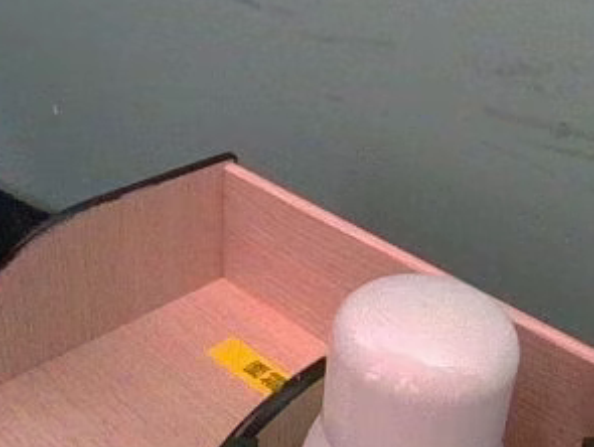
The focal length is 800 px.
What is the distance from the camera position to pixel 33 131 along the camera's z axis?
532mm

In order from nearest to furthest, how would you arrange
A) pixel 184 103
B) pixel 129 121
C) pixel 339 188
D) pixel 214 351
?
pixel 214 351, pixel 339 188, pixel 184 103, pixel 129 121

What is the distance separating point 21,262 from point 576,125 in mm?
205

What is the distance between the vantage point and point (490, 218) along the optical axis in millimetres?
338

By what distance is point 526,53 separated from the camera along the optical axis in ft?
0.977

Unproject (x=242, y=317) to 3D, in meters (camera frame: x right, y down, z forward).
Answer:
(-0.021, 0.037, 0.320)

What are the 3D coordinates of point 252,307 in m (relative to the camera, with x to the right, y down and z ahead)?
(-0.017, 0.034, 0.327)

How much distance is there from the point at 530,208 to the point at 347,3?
0.118 m

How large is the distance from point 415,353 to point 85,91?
1.274 ft

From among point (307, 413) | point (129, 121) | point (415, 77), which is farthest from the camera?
point (129, 121)

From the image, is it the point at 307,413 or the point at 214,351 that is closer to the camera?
the point at 307,413

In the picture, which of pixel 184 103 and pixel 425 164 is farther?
pixel 184 103

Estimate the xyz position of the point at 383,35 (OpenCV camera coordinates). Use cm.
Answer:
(3.7, -8.0, 33.6)

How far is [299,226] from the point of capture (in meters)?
0.296

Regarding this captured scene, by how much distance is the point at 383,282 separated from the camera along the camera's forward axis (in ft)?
0.507

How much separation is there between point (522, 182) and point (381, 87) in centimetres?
7.5

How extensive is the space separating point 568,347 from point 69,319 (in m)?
0.174

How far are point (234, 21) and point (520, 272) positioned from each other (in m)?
0.180

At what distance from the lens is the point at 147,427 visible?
0.268 m

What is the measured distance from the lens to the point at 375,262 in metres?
0.272

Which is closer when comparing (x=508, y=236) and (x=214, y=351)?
(x=214, y=351)

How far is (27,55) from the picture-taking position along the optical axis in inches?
19.79

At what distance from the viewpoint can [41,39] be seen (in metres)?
0.487
